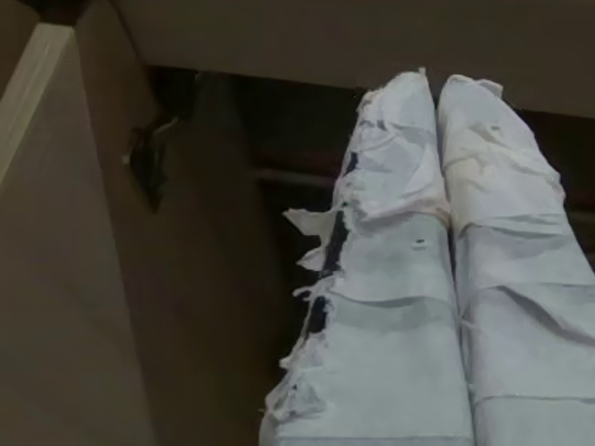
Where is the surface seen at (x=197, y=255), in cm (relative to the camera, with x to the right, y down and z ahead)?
(-6.3, 2.0, 59.5)

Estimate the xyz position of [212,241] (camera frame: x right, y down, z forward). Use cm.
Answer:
(-5.6, 1.2, 62.9)

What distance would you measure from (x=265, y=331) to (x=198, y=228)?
13.16 inches

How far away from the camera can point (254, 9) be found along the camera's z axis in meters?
0.370

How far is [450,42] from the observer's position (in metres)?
0.349

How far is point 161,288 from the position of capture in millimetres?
535

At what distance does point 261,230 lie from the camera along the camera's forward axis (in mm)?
776

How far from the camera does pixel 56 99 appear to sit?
359 mm

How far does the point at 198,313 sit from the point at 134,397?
10.1 cm

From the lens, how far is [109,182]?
1.406 ft

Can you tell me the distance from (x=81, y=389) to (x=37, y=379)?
5.1cm

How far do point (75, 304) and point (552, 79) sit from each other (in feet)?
0.746

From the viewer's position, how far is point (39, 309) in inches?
15.25

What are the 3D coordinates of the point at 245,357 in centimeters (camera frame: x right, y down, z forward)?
(-4.5, 11.7, 83.0)

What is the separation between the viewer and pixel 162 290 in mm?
542

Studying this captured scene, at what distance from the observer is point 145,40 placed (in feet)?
1.349
